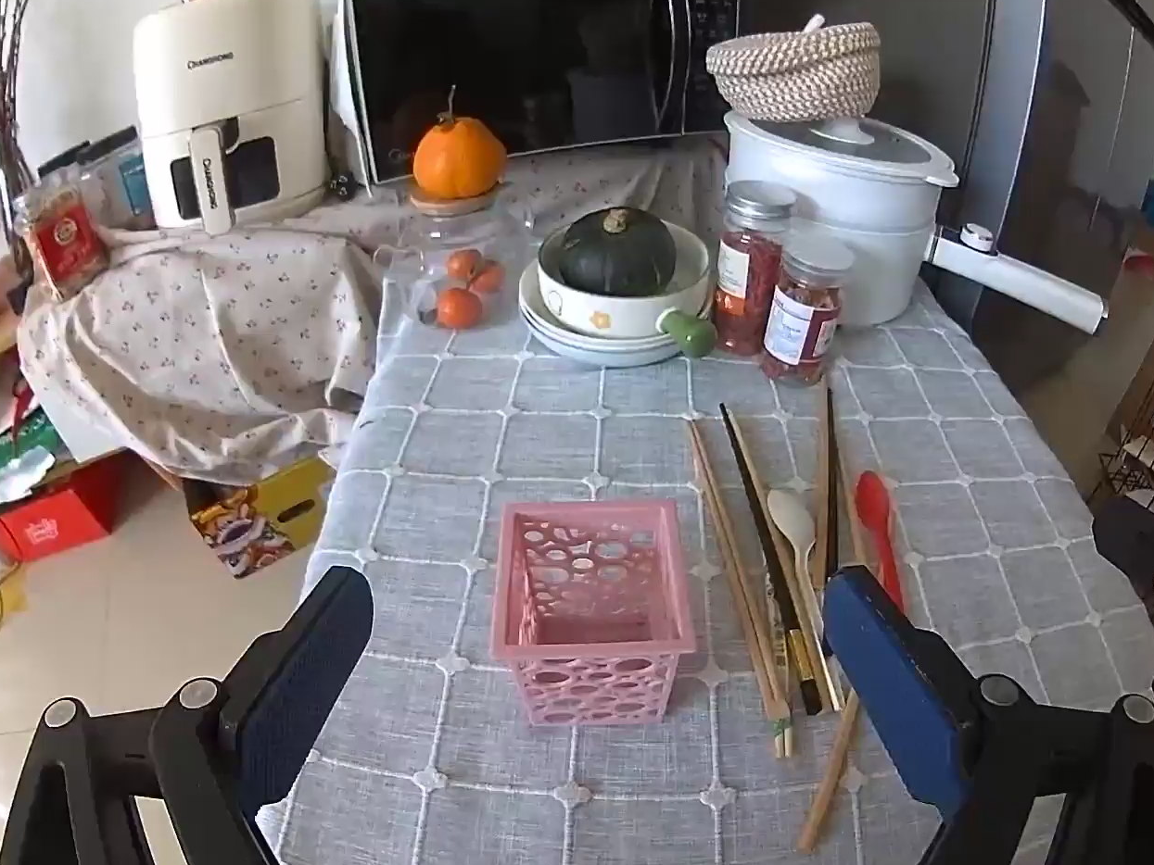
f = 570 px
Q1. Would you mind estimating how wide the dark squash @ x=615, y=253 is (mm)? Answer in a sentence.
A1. The span of the dark squash @ x=615, y=253 from edge to edge is 100 millimetres.

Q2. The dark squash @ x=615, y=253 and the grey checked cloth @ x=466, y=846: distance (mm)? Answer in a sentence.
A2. The real-world distance between the dark squash @ x=615, y=253 and the grey checked cloth @ x=466, y=846 is approximately 420 millimetres.

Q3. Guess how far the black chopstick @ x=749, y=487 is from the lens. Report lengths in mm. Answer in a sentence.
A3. The distance between the lens and the black chopstick @ x=749, y=487 is 379 millimetres.

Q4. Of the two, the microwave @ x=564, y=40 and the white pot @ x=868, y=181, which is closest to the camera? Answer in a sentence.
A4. From the camera's viewpoint, the closer of the microwave @ x=564, y=40 and the white pot @ x=868, y=181 is the white pot.

